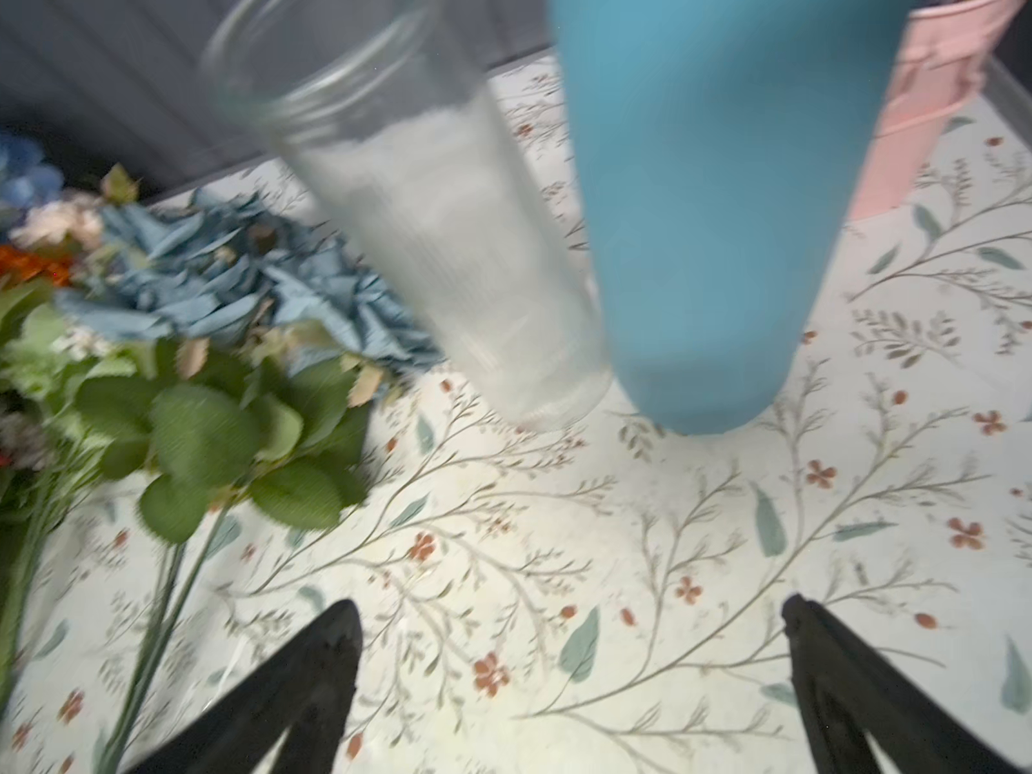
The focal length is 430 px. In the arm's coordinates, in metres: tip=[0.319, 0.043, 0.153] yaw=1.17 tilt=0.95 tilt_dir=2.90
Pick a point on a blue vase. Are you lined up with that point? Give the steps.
Blue vase: at (726, 98)
Spot straight below the gripper: (642, 620)
Error right in the picture: about 0.038 m
Error up in the picture: about 0.083 m
Picture right, in the arm's axes = (cos(yaw), sin(yaw)) = (cos(1.17), sin(1.17)) = (0.390, 0.921)
Picture up, in the arm's axes = (-sin(yaw), cos(yaw)) = (-0.921, 0.390)
Move = error right * picture right + error up * picture up = 0.038 * (0.390, 0.921) + 0.083 * (-0.921, 0.390) = (-0.062, 0.067) m
Goal = tip + move = (0.319, 0.043) + (-0.062, 0.067) = (0.257, 0.110) m
Distance to move = sqrt((-0.062)^2 + 0.067^2) = 0.091 m
Lined up (within 0.02 m)? 0.091 >= 0.02, so no
